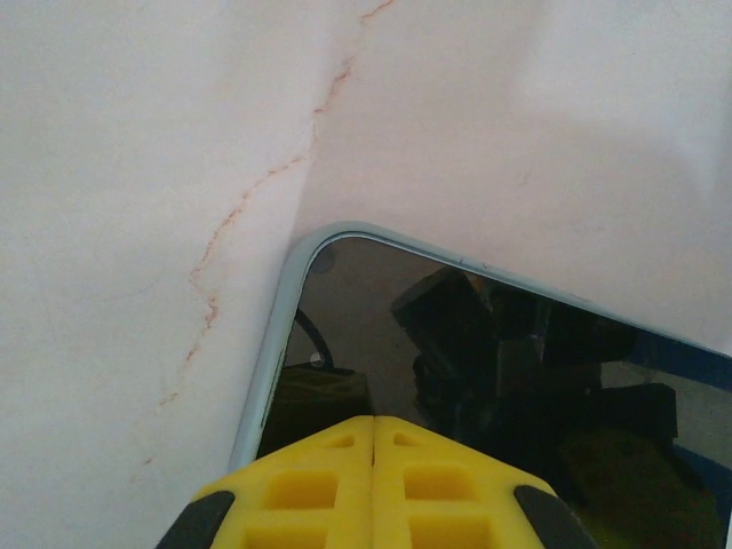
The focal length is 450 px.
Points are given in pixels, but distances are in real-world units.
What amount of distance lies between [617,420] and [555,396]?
0.028 m

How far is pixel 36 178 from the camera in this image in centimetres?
8.2

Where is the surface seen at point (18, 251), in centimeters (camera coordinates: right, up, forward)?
(-6.3, 0.4, 8.0)

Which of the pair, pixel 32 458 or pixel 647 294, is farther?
pixel 647 294

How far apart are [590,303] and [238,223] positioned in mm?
108

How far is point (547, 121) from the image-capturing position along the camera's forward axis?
0.447 feet

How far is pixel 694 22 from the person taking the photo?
0.170 metres

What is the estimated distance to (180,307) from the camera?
0.091 m

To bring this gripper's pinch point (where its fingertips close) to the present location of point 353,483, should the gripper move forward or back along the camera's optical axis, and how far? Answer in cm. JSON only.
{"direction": "back", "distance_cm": 2.8}

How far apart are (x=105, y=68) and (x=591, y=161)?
136 millimetres

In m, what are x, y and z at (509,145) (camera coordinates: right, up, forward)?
(0.041, 0.037, 0.130)

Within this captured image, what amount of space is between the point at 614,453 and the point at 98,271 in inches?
5.86

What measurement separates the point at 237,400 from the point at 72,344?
0.033m

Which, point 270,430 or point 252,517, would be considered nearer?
point 252,517

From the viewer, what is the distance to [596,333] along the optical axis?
13.7 centimetres

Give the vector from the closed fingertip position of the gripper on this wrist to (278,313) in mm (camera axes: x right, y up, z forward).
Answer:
(-21, 26, 4)

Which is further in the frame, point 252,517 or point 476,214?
point 476,214

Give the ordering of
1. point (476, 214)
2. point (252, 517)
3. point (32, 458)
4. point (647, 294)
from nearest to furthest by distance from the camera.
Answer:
point (252, 517), point (32, 458), point (476, 214), point (647, 294)

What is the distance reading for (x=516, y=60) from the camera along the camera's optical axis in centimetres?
13.2

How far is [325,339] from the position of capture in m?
0.101

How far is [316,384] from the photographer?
10.0cm

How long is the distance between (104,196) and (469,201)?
0.087m

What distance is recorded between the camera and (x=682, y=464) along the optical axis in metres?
0.152

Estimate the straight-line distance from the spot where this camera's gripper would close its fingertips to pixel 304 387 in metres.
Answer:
0.019

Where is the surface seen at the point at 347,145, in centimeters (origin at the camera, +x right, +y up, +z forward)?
(-0.5, 3.1, 10.8)

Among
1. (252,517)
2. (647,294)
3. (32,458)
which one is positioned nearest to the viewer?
(252,517)

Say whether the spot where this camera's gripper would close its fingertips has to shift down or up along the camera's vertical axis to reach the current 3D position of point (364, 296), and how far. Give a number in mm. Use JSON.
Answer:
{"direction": "up", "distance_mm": 29}
